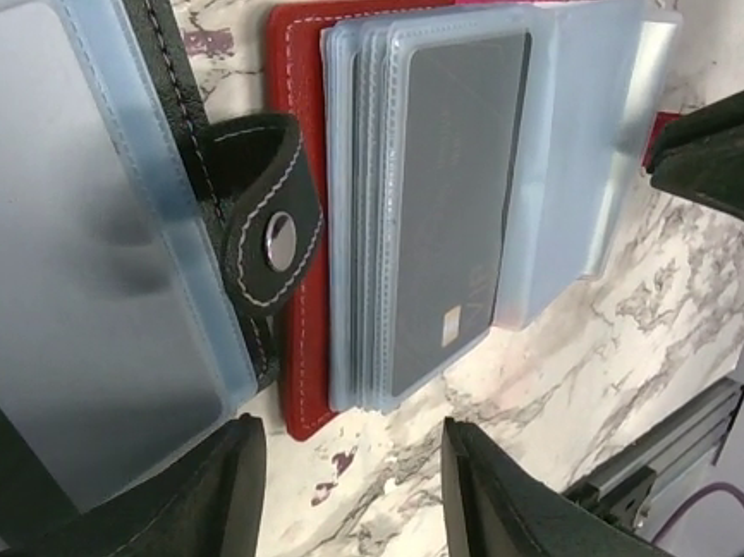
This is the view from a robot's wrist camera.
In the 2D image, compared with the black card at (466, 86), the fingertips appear lower.
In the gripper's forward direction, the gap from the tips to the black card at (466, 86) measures 6 centimeters.
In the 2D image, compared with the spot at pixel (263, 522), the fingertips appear higher.
